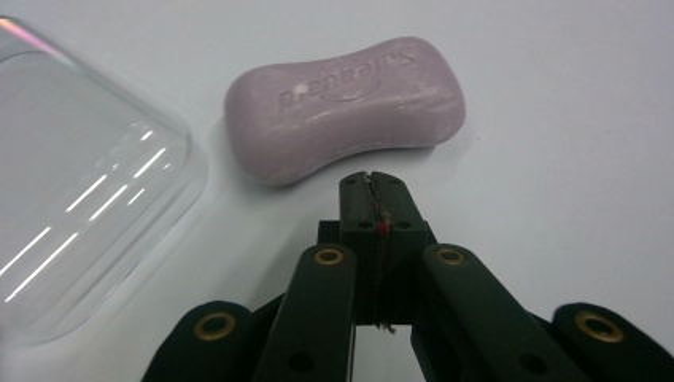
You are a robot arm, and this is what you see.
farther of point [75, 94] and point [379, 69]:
Point [75, 94].
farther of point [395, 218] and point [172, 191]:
Point [172, 191].
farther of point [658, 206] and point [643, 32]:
Point [643, 32].
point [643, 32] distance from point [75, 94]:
28.8 cm.
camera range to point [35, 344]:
11.5 cm.
